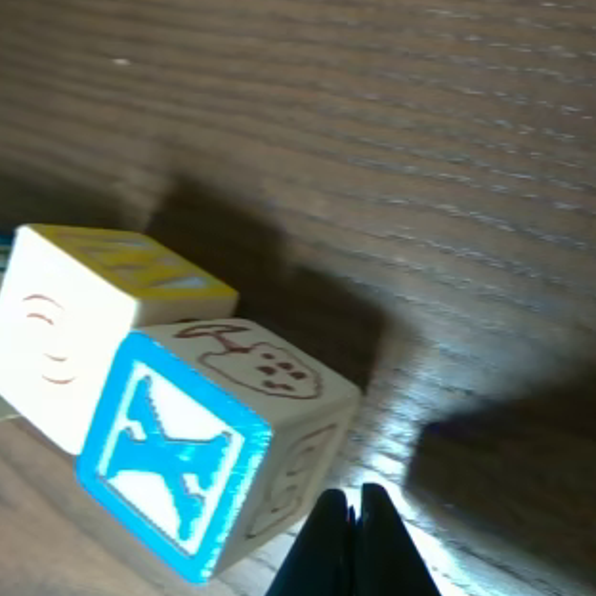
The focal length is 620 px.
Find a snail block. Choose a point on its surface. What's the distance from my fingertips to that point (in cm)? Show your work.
Where the fingertips would meet: at (340, 540), depth ~ 9.5 cm
Snail block: at (222, 419), depth ~ 8.6 cm
Forward = object depth - fingertip depth = 8.6 - 9.5 = -0.9 cm
Right of the fingertips ~ -1.6 cm
Down from the fingertips ~ -2.0 cm
Total distance = sqrt(forward**2 + right**2 + down**2) = sqrt((-0.9)**2 + (-1.6)**2 + (-2.0)**2) = 2.7 cm
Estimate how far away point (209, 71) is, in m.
0.123
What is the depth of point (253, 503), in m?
0.088
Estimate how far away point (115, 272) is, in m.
0.105
